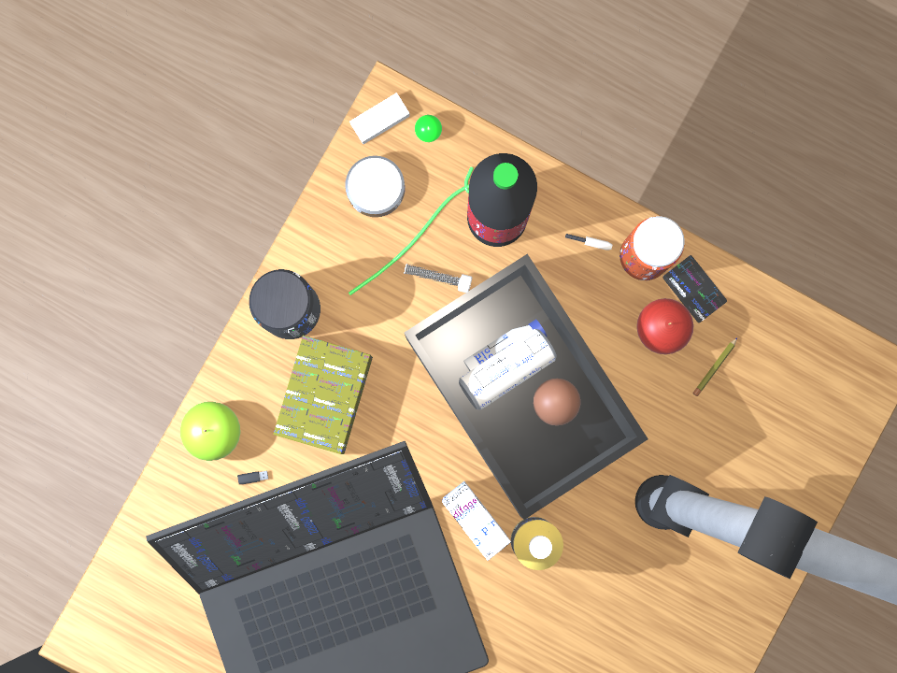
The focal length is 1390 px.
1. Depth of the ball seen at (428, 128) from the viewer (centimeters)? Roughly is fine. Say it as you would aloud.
One hundred ninety-nine centimetres
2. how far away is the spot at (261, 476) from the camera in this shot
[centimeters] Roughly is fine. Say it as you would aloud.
One hundred ninety-eight centimetres
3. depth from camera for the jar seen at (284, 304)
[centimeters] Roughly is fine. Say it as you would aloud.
One hundred eighty-eight centimetres
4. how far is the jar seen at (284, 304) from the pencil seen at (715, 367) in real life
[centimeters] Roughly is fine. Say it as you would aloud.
Sixty-two centimetres
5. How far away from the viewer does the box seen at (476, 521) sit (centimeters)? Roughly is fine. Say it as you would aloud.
One hundred eighty-one centimetres
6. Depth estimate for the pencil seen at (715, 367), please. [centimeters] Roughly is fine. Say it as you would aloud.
One hundred ninety-nine centimetres
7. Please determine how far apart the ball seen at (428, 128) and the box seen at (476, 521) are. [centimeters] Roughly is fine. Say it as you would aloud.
Fifty-seven centimetres
